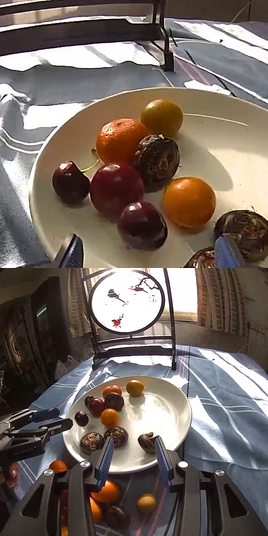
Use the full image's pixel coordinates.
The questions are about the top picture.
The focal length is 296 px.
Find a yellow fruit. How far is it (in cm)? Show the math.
Position in the image: (161, 117)
Opposite edges: (141, 112), (182, 121)
Span in the image = sqrt((182 - 141)^2 + (121 - 112)^2) = 42 px
Physical span ≈ 4.1 cm
Distance from the camera = focal length * physical span / span in the image = 296 * 4.1 / 42 = 28.9 cm
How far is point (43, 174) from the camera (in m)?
0.21
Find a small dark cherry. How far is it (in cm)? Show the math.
Position in the image: (71, 182)
Opposite edges: (56, 169), (84, 200)
Span in the image = sqrt((84 - 56)^2 + (200 - 169)^2) = 42 px
Physical span ≈ 3.1 cm
Distance from the camera = focal length * physical span / span in the image = 296 * 3.1 / 42 = 21.8 cm
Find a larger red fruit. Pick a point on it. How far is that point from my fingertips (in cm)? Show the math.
Where the fingertips would meet: at (147, 245), depth ≈ 13.1 cm
Larger red fruit: at (116, 190), depth ≈ 19.6 cm
Forward = object depth - fingertip depth = 19.6 - 13.1 = 6.5 cm
Right of the fingertips ≈ -2.1 cm
Down from the fingertips ≈ -2.0 cm
Total distance = sqrt(forward^2 + right^2 + down^2) = sqrt(6.5^2 + (-2.1)^2 + (-2.0)^2) = 7.1 cm
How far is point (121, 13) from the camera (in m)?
1.00
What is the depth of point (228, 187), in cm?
24.6
